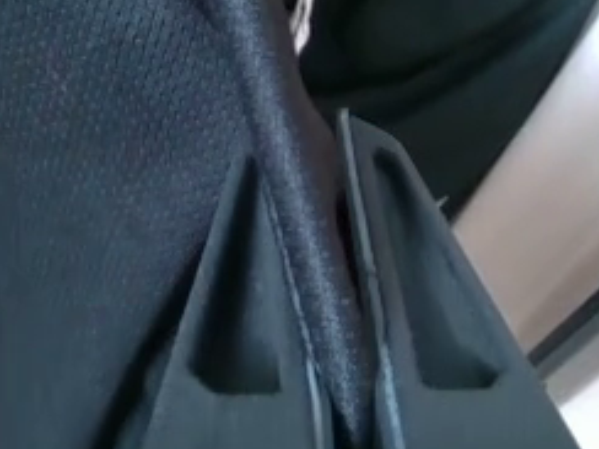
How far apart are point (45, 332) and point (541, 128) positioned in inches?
23.23

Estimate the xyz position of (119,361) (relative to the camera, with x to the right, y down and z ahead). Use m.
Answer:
(-0.031, 0.023, 0.136)

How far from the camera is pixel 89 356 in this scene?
139mm

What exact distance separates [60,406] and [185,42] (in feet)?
0.248

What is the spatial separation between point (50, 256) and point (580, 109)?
0.577 m

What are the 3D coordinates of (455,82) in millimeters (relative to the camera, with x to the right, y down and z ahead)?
(119, -110, 608)

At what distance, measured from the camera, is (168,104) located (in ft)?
0.379

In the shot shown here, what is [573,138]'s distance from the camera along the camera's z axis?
65.7 cm

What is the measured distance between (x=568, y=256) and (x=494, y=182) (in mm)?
94

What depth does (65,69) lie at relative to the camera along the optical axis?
116mm

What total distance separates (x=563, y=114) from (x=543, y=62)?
60 millimetres

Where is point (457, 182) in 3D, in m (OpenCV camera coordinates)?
(0.142, -0.039, 0.721)

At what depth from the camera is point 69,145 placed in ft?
0.405

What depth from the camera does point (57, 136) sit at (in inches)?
4.85

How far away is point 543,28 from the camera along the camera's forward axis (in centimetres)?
57.9

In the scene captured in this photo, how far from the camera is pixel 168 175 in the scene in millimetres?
121

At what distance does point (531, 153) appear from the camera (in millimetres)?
689

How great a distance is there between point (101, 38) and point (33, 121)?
0.020 meters
